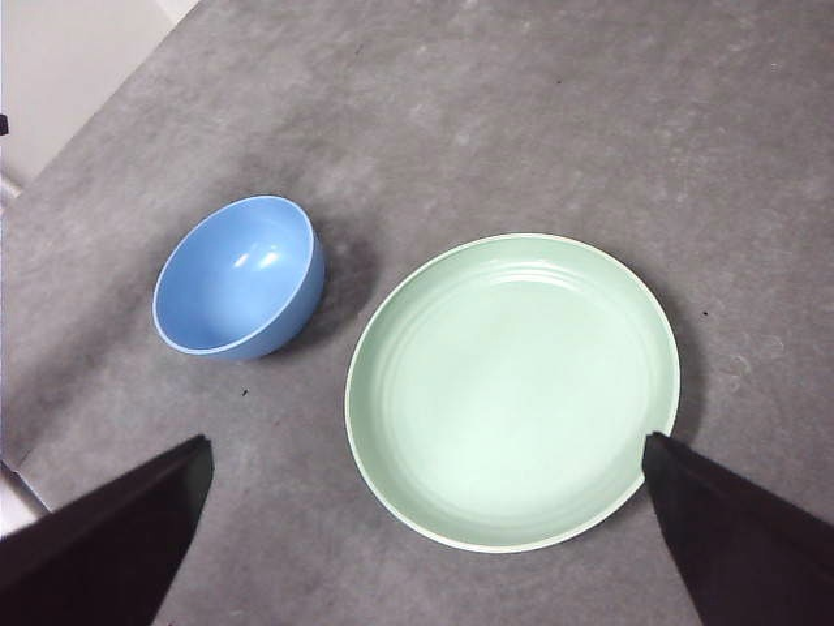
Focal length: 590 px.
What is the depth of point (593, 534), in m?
0.316
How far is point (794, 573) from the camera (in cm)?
7.8
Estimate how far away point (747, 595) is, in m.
0.089
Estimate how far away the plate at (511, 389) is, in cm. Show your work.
Real size ≈ 19.8 cm
Opposite edges: (429, 537), (593, 248)
Size in pixels = √((593 − 429)² + (537 − 248)²) = 332 px
Depth = focal length × real size / size in pixels = 590 × 19.8 / 332 = 35.2 cm
